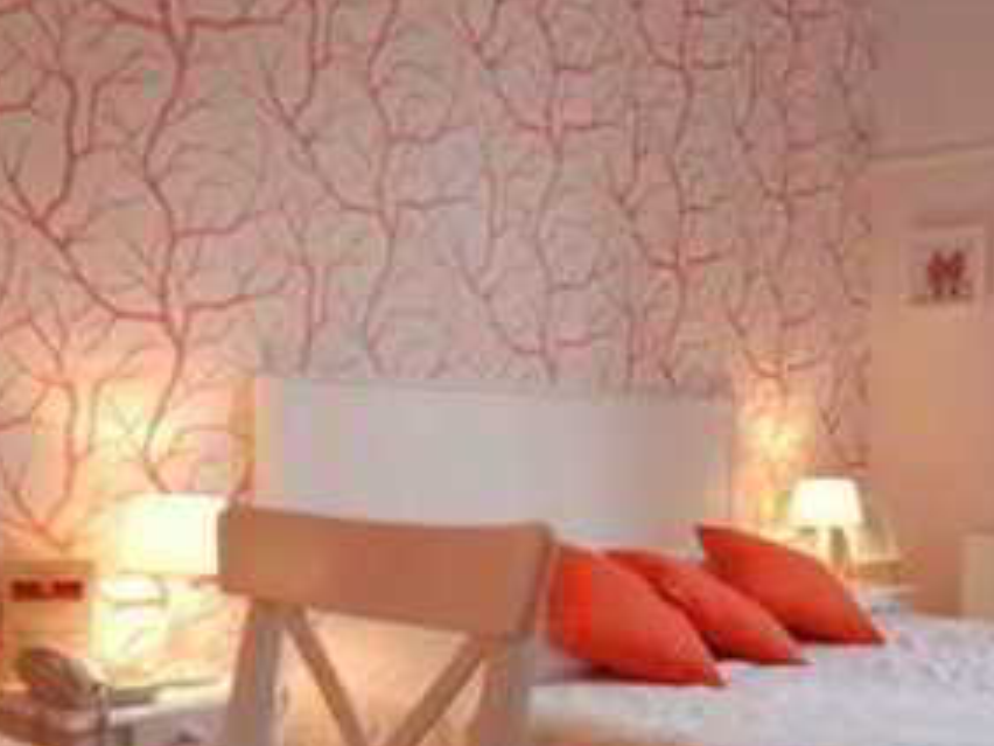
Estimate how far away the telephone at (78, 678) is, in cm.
194.2
